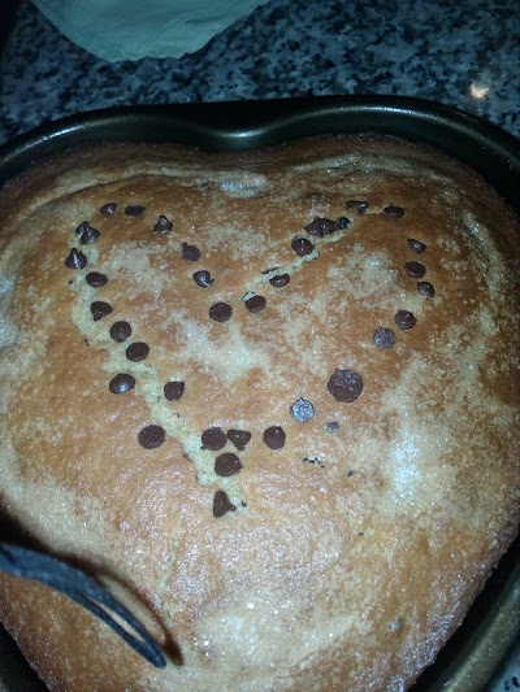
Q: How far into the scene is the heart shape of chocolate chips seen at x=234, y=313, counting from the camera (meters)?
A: 0.439 m.
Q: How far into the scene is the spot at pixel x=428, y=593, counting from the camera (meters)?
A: 0.417 m.
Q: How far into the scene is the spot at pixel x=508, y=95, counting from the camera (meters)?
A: 0.564 m.
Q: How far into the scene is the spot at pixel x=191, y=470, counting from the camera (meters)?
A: 0.416 m.
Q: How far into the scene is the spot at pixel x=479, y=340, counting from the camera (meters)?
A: 0.445 m.
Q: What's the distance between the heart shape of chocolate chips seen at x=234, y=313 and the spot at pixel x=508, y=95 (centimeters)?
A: 22.5 cm.
